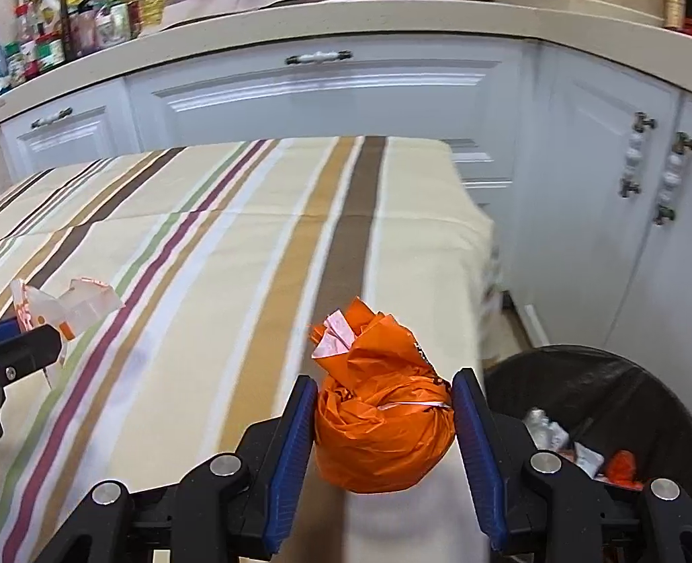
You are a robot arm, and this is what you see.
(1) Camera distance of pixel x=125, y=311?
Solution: 25.7 centimetres
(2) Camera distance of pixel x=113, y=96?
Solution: 67.1 centimetres
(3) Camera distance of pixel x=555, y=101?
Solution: 62.8 centimetres
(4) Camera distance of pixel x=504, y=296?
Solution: 102.8 centimetres
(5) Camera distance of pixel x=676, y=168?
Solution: 33.1 centimetres
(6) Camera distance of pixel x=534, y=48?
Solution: 63.7 centimetres
